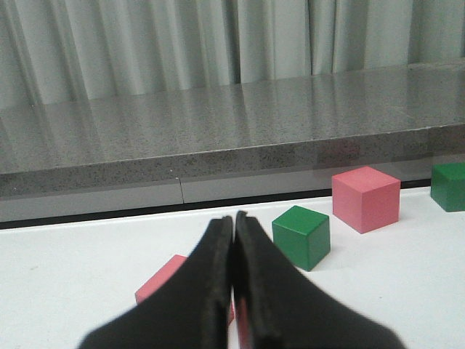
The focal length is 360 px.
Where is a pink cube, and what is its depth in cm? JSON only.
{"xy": [365, 193], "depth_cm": 43.9}
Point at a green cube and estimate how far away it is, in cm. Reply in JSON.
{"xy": [301, 229], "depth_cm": 39.8}
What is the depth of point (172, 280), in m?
0.08
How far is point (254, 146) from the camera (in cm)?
53.2
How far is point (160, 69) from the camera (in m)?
1.18
